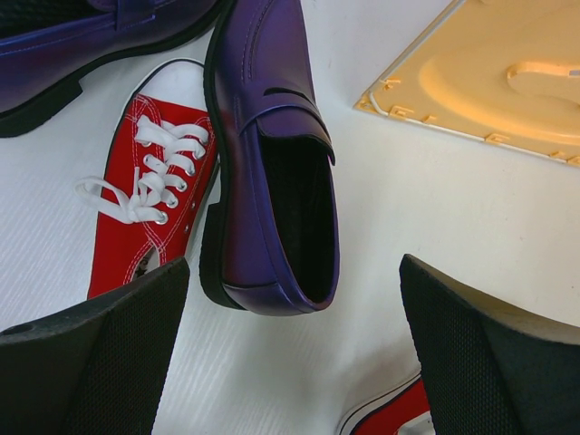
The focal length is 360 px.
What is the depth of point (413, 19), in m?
0.421
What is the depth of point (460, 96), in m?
0.346
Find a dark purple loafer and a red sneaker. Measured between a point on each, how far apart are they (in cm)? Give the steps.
Dark purple loafer: at (268, 262), depth ≈ 22.9 cm
Red sneaker: at (156, 183), depth ≈ 24.0 cm
Difference across the image ≈ 9.3 cm
Depth difference = 24.0 − 22.9 = 1.1 cm
Distance = √(difference across the image² + depth difference²) = √(9.3² + 1.1²) = 9.4 cm
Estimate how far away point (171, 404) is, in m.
0.301
